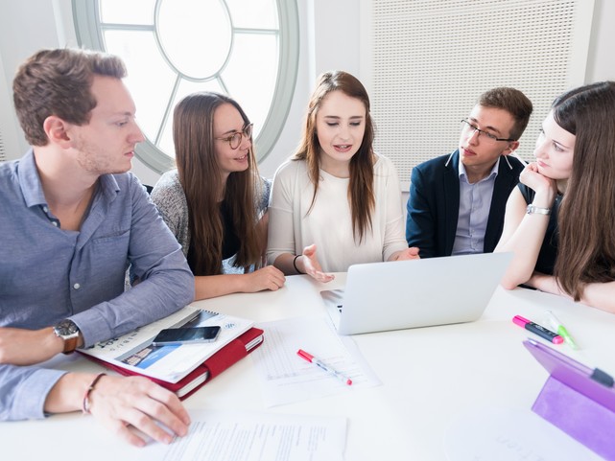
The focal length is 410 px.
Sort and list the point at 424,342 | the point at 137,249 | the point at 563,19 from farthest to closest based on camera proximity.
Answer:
the point at 563,19
the point at 137,249
the point at 424,342

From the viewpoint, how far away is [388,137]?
10.1 feet

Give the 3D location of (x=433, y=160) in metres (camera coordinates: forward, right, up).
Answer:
(2.12, 0.66, 0.36)

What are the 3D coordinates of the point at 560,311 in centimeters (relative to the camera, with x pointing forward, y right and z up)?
(116, 73, -23)

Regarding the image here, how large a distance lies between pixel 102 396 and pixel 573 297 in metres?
1.28

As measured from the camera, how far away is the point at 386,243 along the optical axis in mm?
1865

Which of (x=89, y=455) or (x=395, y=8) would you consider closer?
(x=89, y=455)

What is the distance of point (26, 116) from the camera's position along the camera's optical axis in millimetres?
1072

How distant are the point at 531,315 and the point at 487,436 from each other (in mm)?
556

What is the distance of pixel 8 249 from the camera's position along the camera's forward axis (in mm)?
1026

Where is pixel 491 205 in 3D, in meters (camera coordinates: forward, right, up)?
(2.00, 0.91, 0.12)

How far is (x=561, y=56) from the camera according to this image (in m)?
2.68

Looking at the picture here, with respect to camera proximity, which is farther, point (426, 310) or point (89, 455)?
point (426, 310)

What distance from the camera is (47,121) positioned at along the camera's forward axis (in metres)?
1.05

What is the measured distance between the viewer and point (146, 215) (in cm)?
128

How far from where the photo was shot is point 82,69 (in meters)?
1.06

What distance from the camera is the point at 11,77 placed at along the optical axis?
252cm

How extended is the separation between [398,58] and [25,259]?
2.64 m

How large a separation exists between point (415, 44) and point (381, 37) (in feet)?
0.81

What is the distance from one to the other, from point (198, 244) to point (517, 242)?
1.21m

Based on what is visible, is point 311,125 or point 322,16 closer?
point 311,125

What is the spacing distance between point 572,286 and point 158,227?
1289 millimetres

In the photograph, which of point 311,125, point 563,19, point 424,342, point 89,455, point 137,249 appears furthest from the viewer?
point 563,19
